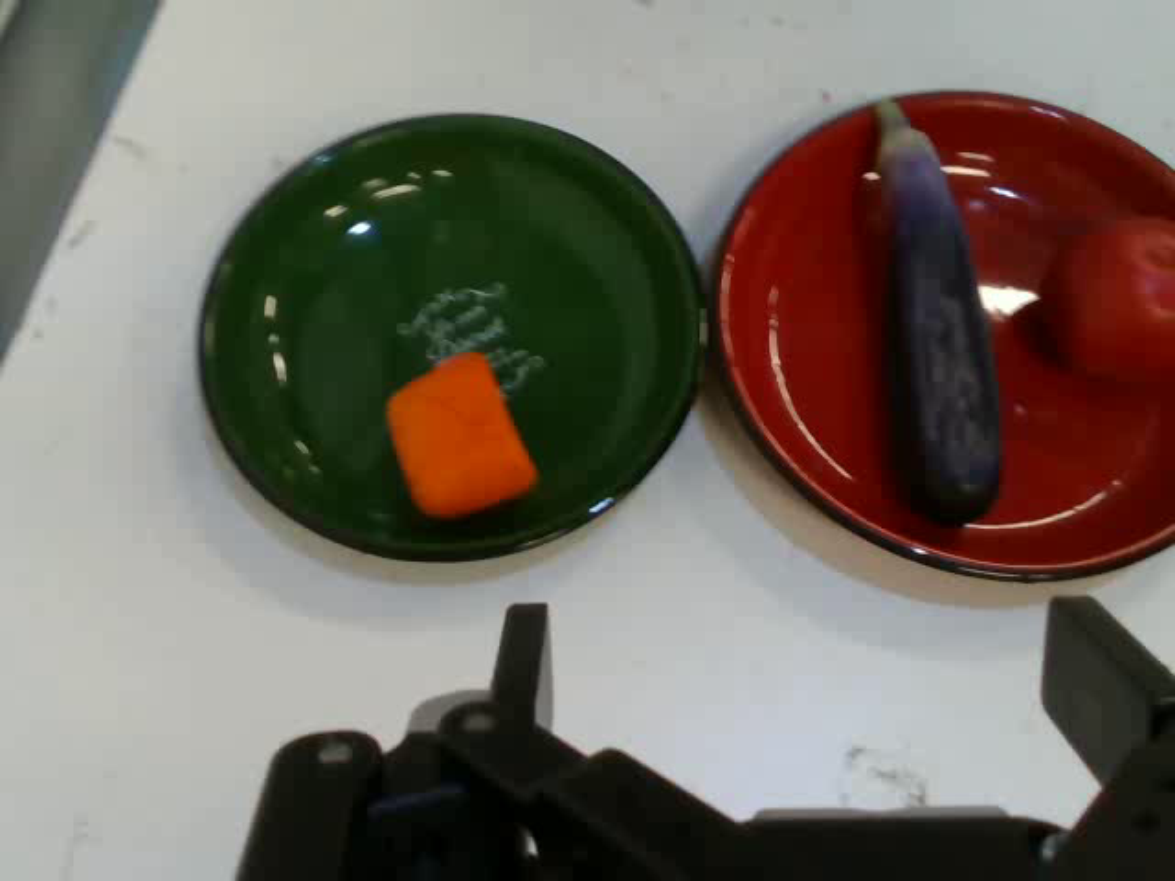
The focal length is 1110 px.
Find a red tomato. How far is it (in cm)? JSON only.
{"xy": [1117, 294], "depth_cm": 47.7}
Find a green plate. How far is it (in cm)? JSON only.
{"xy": [294, 423], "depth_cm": 49.2}
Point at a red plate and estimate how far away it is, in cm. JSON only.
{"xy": [808, 476], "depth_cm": 46.6}
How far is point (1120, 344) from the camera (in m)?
0.484
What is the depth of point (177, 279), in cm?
53.5
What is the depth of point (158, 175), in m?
0.559
